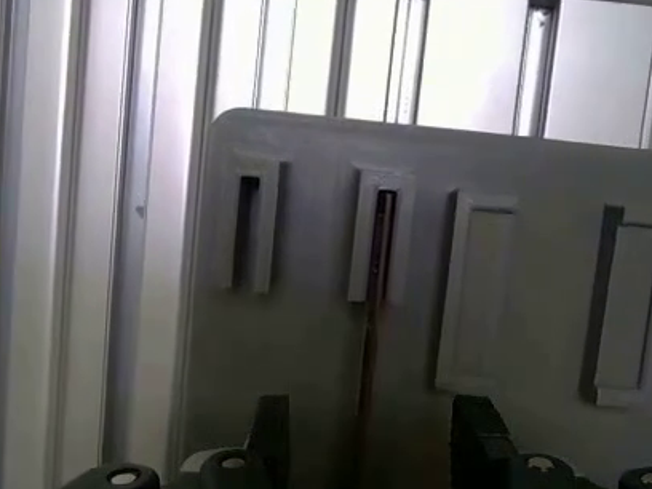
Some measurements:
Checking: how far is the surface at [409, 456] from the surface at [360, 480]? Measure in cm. Around 1.7 cm.
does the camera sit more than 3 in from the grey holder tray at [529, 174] Yes.
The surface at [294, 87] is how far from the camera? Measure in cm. I'd estimate 18.9 cm.
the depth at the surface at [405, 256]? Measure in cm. The surface at [405, 256] sits about 17.1 cm away.
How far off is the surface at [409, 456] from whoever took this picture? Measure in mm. Depth: 192 mm.
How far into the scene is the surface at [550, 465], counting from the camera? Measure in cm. 10.9 cm or so.
